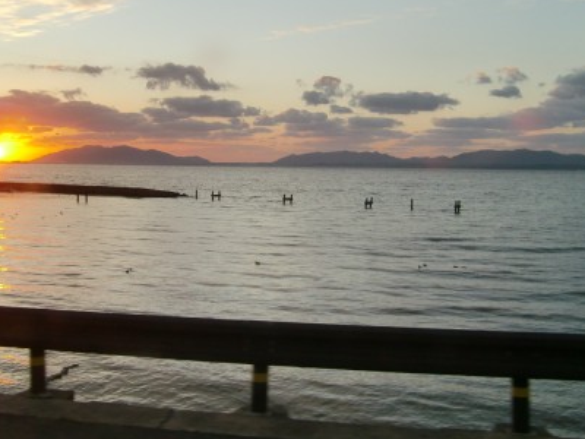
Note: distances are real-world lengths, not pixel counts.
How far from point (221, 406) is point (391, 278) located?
2394 cm

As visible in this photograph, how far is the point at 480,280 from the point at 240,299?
1273cm

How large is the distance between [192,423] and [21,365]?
11005 millimetres

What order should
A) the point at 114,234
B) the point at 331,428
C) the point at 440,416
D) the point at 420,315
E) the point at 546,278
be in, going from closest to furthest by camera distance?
the point at 331,428 → the point at 440,416 → the point at 420,315 → the point at 546,278 → the point at 114,234

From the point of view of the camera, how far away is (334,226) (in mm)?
76112

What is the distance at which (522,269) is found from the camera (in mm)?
41446

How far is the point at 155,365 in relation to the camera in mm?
16192

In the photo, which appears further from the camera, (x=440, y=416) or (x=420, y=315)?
(x=420, y=315)

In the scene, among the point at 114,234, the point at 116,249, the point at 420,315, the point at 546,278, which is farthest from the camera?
the point at 114,234

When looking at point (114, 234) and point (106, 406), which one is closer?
point (106, 406)

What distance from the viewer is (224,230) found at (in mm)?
67981

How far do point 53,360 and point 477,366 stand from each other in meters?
11.0

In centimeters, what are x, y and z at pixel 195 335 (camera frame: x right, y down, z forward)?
(-78, 93, 657)

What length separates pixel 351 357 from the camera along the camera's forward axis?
6343 mm

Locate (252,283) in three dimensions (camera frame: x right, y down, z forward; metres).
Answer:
(-1.66, 2.61, 33.86)

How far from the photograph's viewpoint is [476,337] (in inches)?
246

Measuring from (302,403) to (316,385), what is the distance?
1097mm

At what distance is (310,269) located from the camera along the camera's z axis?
39636 mm

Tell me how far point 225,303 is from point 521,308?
10.1 m

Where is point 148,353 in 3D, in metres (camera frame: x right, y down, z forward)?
(-1.16, 1.08, 6.61)

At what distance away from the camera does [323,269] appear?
130 ft

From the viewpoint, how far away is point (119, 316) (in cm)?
678

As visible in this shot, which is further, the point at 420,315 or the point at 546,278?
the point at 546,278
